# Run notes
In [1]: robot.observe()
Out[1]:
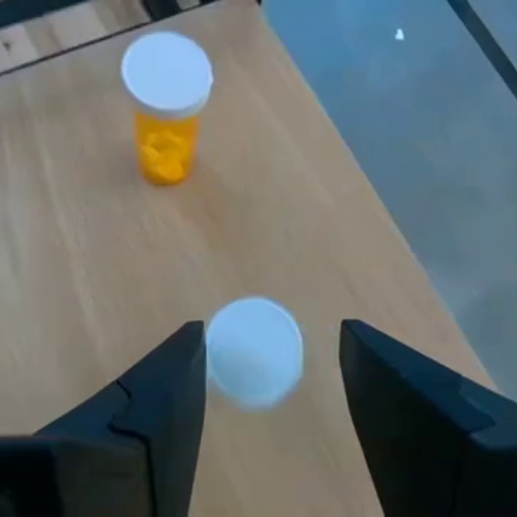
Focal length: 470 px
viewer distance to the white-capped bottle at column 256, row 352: 12 cm
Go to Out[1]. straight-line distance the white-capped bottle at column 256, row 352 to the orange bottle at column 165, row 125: 8 cm
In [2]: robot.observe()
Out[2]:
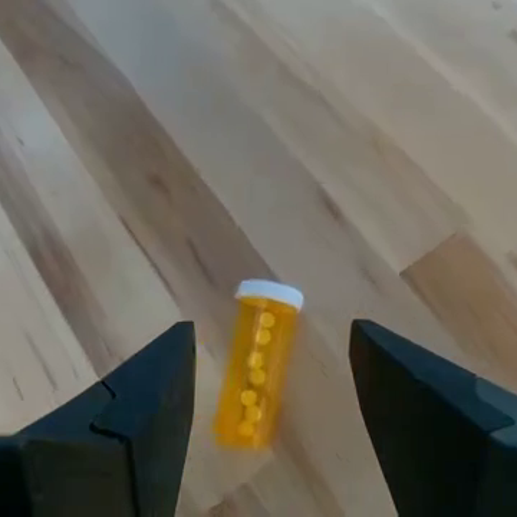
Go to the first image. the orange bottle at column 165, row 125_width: 2 cm
